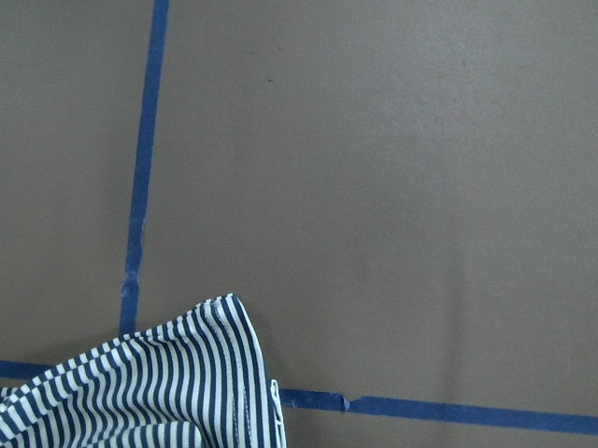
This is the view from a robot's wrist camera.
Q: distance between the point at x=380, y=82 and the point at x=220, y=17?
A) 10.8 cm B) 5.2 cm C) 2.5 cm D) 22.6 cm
A)
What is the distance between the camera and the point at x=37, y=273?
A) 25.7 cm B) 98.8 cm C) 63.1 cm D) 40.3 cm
A)
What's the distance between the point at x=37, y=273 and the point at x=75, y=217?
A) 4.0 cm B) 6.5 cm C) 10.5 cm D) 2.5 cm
A)
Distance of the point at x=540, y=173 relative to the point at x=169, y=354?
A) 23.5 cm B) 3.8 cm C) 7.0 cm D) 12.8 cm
A)
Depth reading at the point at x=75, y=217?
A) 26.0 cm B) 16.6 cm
A)
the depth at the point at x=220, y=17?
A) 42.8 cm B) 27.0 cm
B)
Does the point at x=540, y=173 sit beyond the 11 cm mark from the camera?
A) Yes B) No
A)
